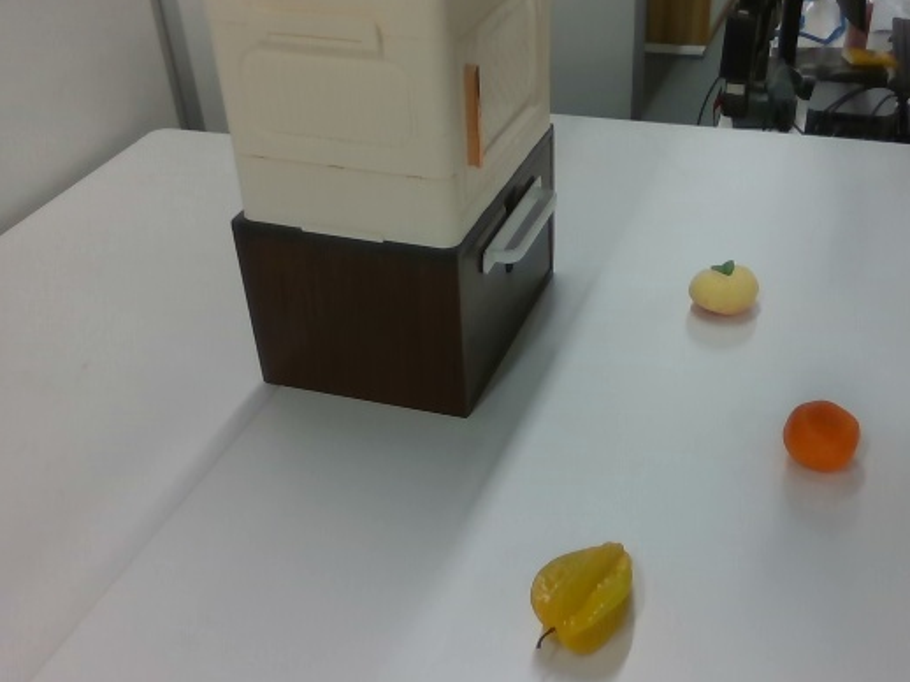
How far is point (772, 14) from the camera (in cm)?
97.8
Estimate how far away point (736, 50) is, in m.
0.957
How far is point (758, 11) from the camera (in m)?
0.962
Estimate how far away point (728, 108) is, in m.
1.009
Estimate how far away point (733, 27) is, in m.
0.949
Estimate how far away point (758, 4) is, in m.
0.960
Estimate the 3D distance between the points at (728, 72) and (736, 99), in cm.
3.6
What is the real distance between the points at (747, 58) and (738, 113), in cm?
6.2
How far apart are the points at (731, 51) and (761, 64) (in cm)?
12.8
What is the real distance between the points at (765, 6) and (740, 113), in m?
0.096
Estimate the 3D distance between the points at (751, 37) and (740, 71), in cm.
3.1
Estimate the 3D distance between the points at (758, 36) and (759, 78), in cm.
9.8
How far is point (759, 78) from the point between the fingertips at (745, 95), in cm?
4.3
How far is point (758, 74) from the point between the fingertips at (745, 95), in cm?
4.3
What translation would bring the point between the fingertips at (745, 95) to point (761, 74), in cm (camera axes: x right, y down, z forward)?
2.2, -2.8, 2.5
